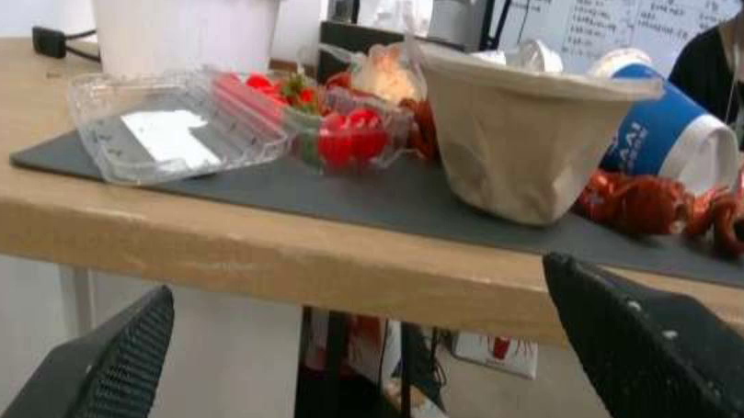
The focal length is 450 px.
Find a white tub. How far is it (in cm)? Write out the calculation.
Position in the image: (166, 18)
Opposite edges: (95, 18), (276, 18)
Size in the image = 276 - 95 = 181 px
Physical size: about 18.5 cm
Distance from the camera = focal length * physical size / size in the image = 450 * 18.5 / 181 = 46.0 cm
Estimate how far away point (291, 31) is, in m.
0.751
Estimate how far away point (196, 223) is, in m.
0.199
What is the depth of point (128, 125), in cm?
30.6
